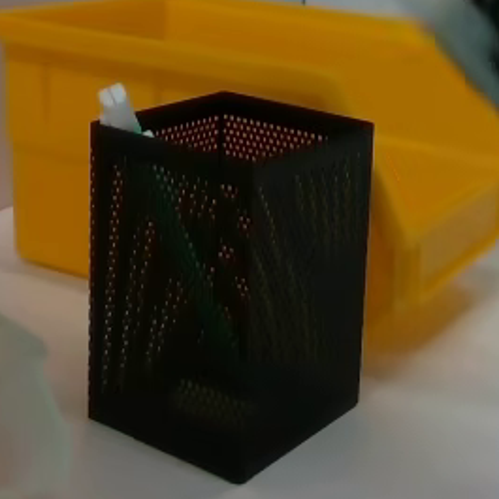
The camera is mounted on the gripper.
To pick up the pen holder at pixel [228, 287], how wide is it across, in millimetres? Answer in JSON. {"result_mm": 96}
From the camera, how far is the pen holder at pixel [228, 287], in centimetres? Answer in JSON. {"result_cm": 36.4}
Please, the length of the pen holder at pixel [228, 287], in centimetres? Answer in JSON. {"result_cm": 13.9}
